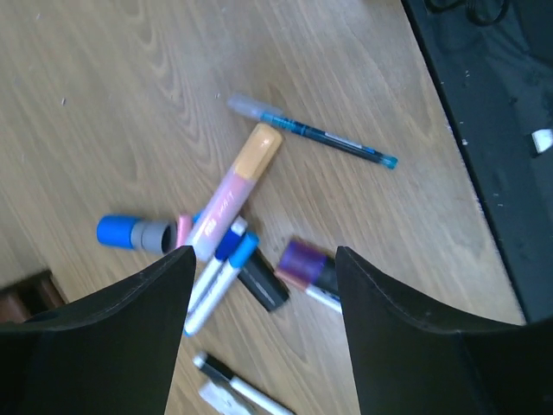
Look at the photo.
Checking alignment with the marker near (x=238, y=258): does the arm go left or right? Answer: Should be left.
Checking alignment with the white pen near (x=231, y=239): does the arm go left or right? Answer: Should be left.
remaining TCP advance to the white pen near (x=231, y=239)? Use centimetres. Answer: Something like 7.1 centimetres.
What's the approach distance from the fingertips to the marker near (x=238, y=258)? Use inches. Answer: Approx. 2.5 inches.
